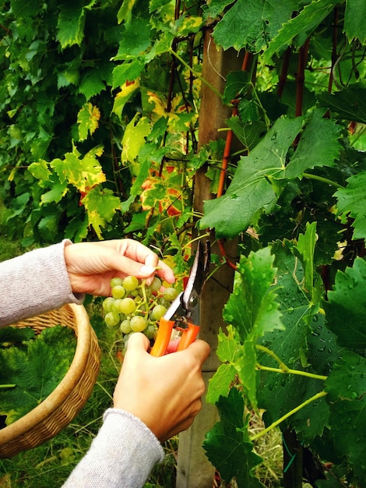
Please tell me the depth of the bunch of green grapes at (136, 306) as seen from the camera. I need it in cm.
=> 77.4cm
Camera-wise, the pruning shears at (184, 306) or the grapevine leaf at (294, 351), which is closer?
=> The grapevine leaf
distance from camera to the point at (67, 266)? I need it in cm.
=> 92.0cm
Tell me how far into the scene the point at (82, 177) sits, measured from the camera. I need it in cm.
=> 107.7cm
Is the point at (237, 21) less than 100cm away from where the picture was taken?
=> Yes
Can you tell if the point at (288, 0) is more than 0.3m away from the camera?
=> Yes
